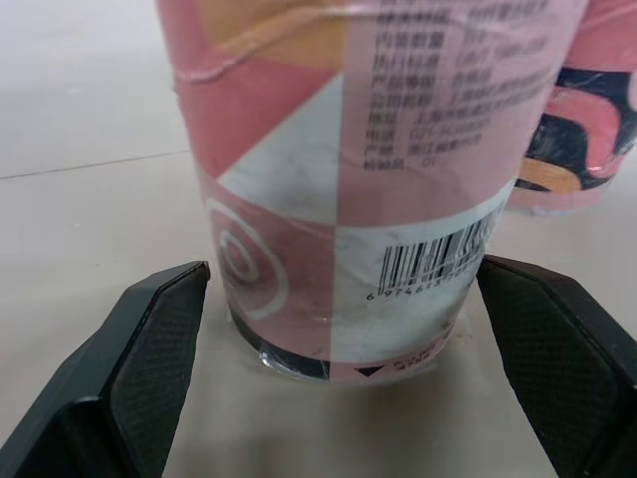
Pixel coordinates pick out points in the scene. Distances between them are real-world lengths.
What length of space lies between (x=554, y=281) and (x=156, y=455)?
7.8cm

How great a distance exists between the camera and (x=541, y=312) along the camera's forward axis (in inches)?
2.78

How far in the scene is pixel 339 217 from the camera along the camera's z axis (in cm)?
6.4

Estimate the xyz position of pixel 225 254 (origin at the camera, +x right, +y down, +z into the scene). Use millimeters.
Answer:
(-20, 3, 84)

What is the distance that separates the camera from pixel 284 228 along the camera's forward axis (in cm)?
6.8

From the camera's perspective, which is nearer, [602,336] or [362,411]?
[602,336]

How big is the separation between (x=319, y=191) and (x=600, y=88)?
0.336ft

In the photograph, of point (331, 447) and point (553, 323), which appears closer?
point (553, 323)

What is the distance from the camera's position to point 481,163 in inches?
2.49

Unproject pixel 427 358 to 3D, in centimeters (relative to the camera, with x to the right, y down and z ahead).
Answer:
(2.8, 3.1, 10.0)

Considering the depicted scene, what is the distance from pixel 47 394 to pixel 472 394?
0.291 ft

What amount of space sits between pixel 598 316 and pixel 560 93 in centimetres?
8.0

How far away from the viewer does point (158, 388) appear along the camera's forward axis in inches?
2.69

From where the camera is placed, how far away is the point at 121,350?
0.061 metres

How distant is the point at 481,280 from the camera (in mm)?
95

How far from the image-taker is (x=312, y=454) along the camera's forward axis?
0.089m

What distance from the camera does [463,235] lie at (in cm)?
7.1

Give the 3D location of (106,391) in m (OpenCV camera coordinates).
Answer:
(-0.030, 0.022, 0.055)

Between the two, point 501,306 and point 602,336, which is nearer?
point 602,336

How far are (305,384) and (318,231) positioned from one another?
52 millimetres

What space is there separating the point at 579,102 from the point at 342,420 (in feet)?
0.374
